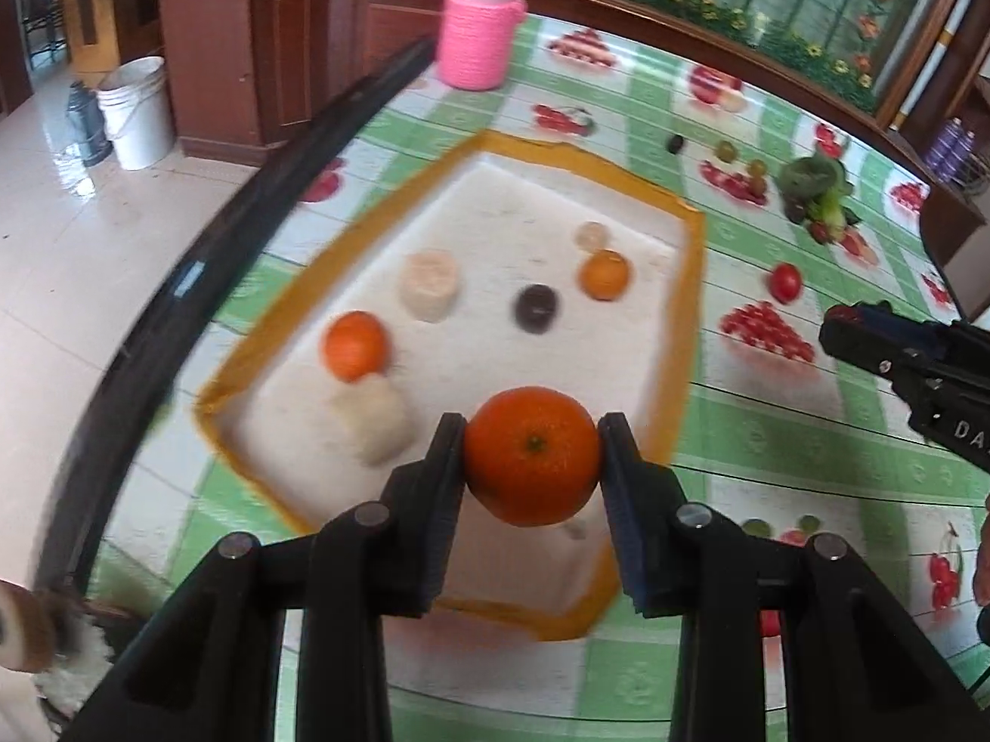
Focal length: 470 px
Would you mind estimating how wide the dark fruit at pixel (535, 307) is (cm)?
2.6
Please give distance of the pink bottle at pixel (480, 11) from the orange tangerine at pixel (530, 455). (Unit: cm)
42.2
